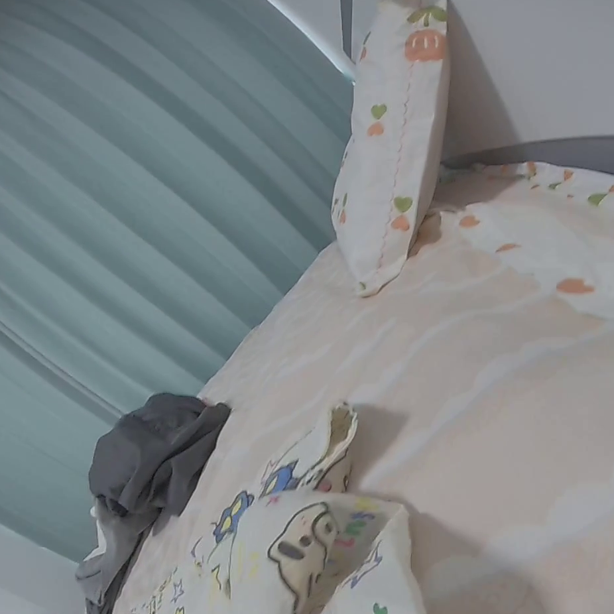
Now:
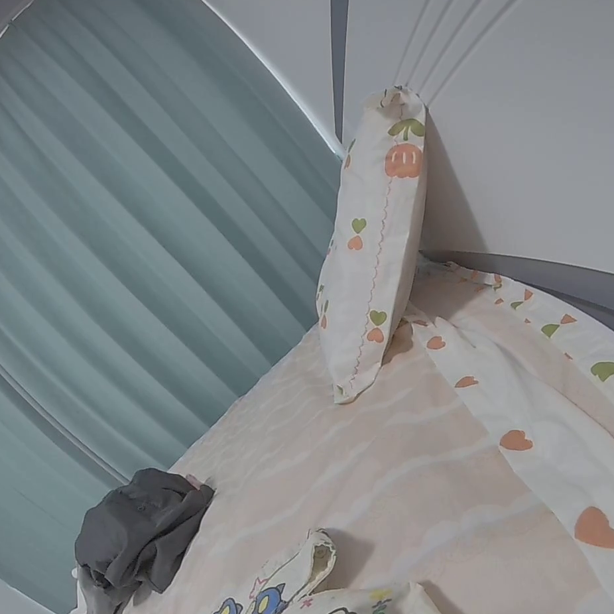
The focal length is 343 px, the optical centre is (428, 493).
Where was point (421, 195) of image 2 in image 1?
[445, 81]
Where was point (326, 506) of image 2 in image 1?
[351, 384]
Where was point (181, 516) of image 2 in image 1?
[196, 433]
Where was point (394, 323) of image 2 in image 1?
[421, 212]
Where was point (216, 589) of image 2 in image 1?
[230, 493]
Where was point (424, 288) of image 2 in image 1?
[449, 191]
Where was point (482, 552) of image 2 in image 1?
[551, 381]
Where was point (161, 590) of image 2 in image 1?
[178, 513]
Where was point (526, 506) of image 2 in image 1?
[598, 333]
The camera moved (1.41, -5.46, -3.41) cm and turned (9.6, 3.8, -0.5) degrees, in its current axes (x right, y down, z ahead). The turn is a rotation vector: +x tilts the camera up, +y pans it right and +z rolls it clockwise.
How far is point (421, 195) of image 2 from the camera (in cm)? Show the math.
Match in image 1: (445, 81)
Lens distortion: too large to triangulate
Depth by eye ≈ 34.4 cm
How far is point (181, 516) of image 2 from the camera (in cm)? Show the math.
Match in image 1: (196, 433)
Lens distortion: too large to triangulate
Depth by eye ≈ 46.5 cm
